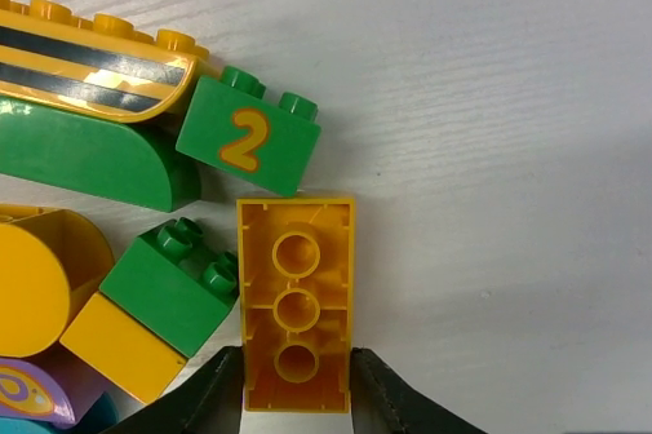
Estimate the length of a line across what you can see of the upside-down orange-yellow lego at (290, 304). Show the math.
Actual size ~ 3.1 cm
Endpoints: (242, 304), (353, 304)
Size in pixels = 353 - 242 = 111 px
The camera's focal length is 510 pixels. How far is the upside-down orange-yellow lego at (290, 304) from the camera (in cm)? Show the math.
Depth = focal length * actual size / size in pixels = 510 * 3.1 / 111 = 14.2 cm
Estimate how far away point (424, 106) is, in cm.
14.6
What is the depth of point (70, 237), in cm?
14.9
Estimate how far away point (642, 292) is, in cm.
15.7
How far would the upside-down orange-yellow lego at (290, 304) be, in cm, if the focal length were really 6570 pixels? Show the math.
Depth = focal length * actual size / size in pixels = 6570 * 3.1 / 111 = 183.5 cm
